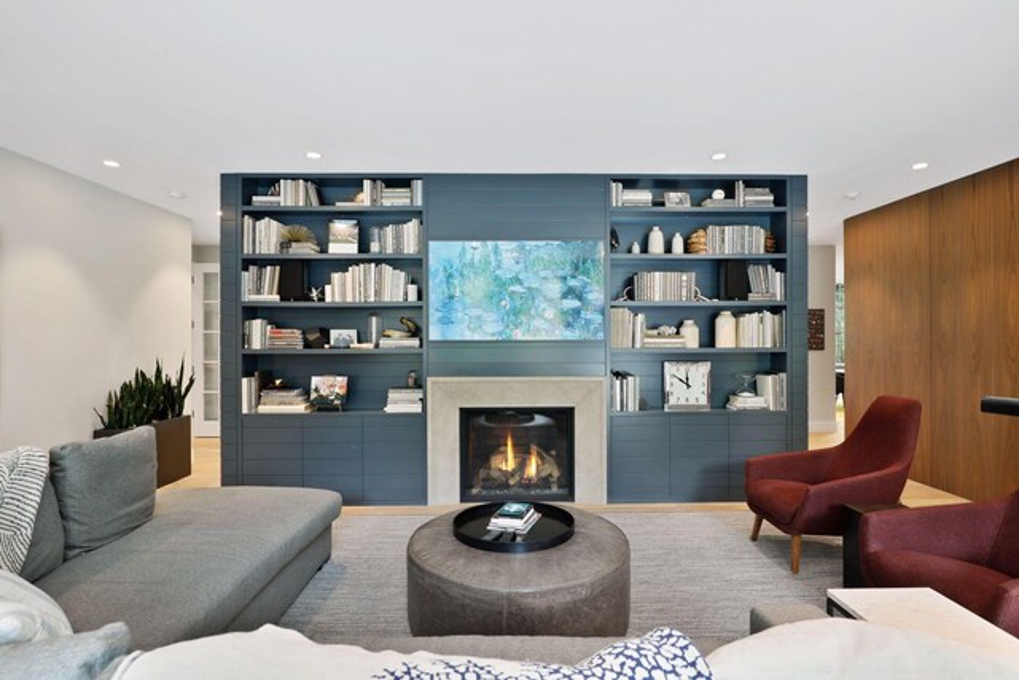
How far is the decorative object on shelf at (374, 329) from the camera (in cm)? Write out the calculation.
Edges: (374, 314), (374, 347)
Actual size ≈ 26.7 cm
Size in pixels = 347 - 314 = 33 px
Focal length ≈ 510 px
Depth = focal length · actual size / size in pixels = 510 · 26.7 / 33 = 412.6 cm
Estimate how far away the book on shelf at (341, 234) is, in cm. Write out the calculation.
Edges: (343, 219), (343, 254)
Actual size ≈ 26.9 cm
Size in pixels = 254 - 219 = 35 px
Depth = focal length · actual size / size in pixels = 510 · 26.9 / 35 = 392.0 cm
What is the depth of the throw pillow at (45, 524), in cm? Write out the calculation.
Edges: (49, 479), (22, 577)
Actual size ≈ 35.5 cm
Size in pixels = √((49 - 22)² + (577 - 479)²) = 102 px
Depth = focal length · actual size / size in pixels = 510 · 35.5 / 102 = 177.5 cm
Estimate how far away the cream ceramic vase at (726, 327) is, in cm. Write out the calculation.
Edges: (724, 310), (725, 348)
Actual size ≈ 29.6 cm
Size in pixels = √((725 - 724)² + (348 - 310)²) = 38 px
Depth = focal length · actual size / size in pixels = 510 · 29.6 / 38 = 397.3 cm
